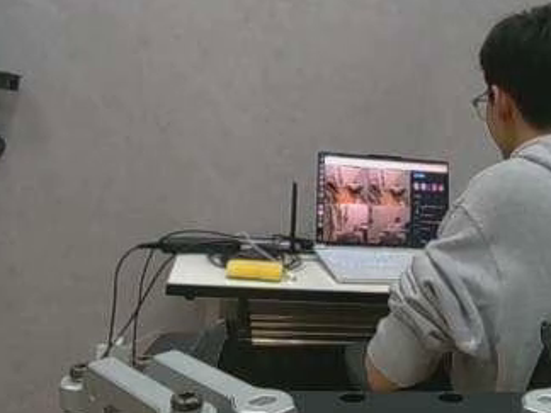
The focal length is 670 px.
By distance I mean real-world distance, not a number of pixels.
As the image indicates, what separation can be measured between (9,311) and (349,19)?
118.4 cm

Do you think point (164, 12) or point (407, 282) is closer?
point (407, 282)

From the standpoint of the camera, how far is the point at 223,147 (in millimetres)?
1811

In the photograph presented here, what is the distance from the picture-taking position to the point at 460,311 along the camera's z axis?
2.632ft

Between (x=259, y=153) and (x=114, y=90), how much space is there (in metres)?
0.406

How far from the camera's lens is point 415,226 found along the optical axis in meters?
1.659

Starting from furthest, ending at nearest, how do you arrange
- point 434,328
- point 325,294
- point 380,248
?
point 380,248 > point 325,294 > point 434,328

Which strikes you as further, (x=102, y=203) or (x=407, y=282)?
(x=102, y=203)

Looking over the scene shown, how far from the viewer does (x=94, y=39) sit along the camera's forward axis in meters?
1.757

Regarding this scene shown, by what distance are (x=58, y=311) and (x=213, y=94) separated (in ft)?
2.313

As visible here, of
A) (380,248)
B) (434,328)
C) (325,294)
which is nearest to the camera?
(434,328)

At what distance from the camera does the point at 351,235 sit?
162.8 cm

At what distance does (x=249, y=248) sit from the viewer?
1598 millimetres

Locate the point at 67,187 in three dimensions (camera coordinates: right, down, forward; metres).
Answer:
(-0.535, -0.050, 1.802)

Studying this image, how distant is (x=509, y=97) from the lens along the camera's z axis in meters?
0.957

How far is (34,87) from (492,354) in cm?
138.5

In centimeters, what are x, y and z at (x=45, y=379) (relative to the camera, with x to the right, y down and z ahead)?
(-60.3, 45.8, 186.1)

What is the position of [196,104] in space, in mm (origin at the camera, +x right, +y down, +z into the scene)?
(-205, -271, 1792)

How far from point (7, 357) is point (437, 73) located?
1.382 m

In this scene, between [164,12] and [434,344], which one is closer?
[434,344]

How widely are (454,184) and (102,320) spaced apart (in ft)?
3.380

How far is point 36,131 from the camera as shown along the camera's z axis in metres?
1.780

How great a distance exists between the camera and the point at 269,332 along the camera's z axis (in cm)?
139.2
